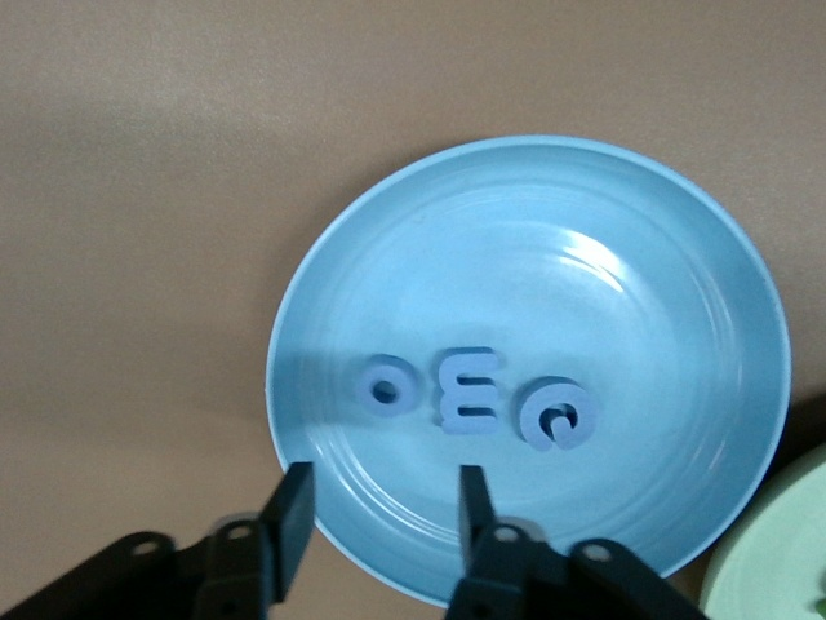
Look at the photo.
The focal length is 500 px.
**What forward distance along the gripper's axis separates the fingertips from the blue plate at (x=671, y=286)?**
~1.3 in

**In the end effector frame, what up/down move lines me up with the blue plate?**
up 2.8 in

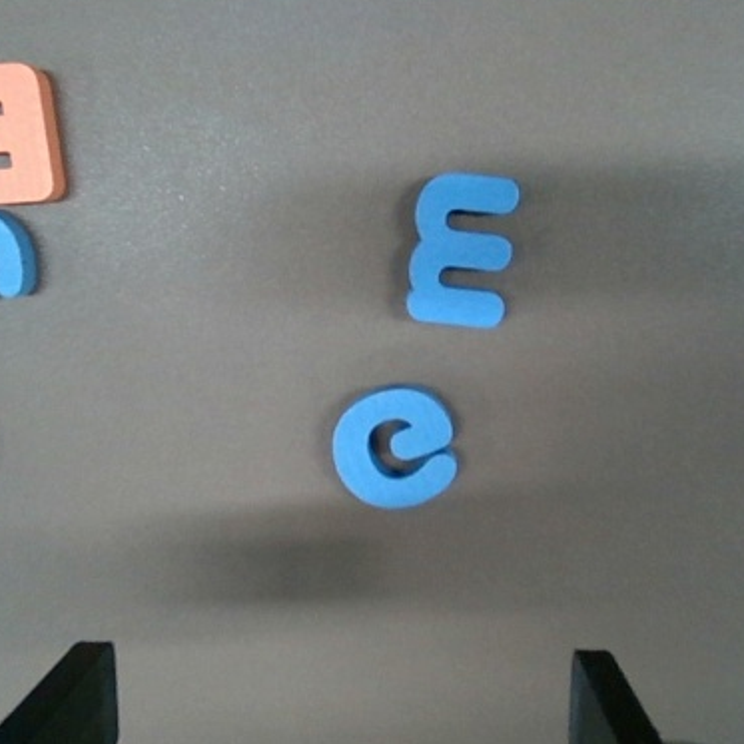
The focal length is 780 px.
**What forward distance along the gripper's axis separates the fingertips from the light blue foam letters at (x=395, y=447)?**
~1.6 in

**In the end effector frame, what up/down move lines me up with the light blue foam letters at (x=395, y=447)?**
up 1.8 in

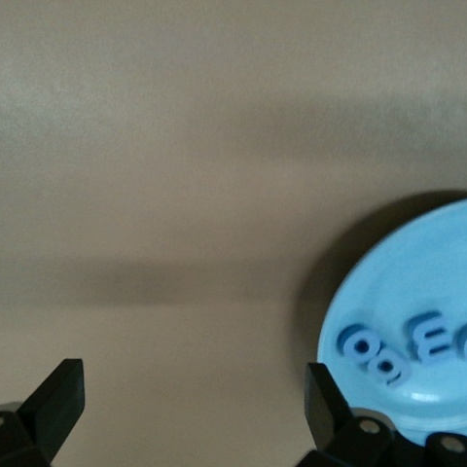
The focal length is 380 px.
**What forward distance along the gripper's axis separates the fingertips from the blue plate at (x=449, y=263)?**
~3.5 in

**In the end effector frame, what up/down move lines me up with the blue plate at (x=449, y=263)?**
up 1.5 in

